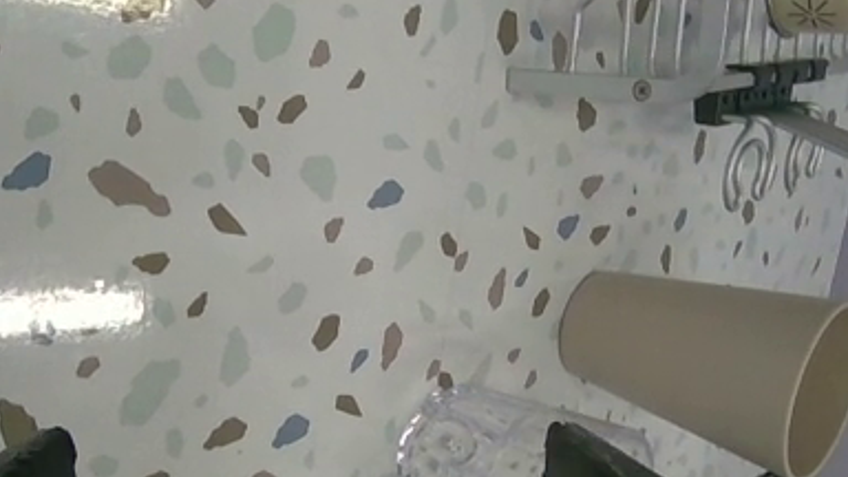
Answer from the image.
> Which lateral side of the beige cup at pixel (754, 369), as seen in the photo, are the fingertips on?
left
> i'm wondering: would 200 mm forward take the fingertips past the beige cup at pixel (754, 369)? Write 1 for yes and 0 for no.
1
